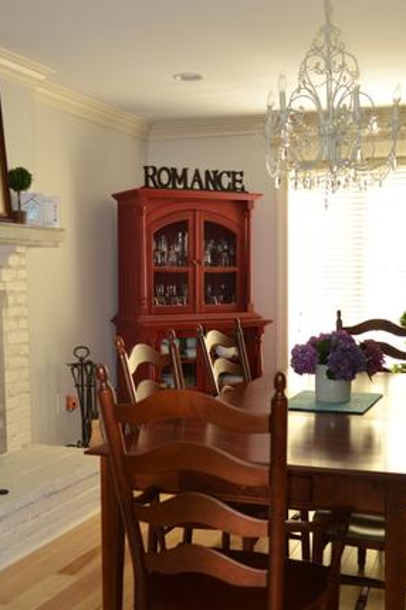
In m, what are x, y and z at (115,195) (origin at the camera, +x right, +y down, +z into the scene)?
(-0.61, -0.77, 5.69)

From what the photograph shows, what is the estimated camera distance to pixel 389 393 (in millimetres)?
3545

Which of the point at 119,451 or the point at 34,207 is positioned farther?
the point at 34,207

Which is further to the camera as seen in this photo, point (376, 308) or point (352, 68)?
point (376, 308)

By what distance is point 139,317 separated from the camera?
5534 mm

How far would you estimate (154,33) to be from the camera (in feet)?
13.0

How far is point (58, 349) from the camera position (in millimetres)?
5209

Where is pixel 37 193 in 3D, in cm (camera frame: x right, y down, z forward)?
(-94, -63, 457)

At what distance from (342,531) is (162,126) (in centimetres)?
459

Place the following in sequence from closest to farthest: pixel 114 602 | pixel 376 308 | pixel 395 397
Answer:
pixel 114 602 → pixel 395 397 → pixel 376 308

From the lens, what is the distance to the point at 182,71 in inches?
185

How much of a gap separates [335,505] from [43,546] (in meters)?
1.98

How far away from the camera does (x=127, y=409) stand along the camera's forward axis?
6.68 ft

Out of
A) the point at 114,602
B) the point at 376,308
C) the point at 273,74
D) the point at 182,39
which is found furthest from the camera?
the point at 376,308

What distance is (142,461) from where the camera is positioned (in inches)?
76.9

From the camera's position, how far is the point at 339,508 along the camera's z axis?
2.22 meters

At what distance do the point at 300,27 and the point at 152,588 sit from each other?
2789 mm

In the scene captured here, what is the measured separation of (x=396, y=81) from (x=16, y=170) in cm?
239

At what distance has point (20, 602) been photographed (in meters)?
3.10

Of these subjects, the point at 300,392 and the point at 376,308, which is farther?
the point at 376,308

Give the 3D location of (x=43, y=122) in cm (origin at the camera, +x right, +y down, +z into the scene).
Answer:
(-99, -113, 504)

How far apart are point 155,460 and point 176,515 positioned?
0.15 m

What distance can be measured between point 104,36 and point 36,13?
1.43 feet
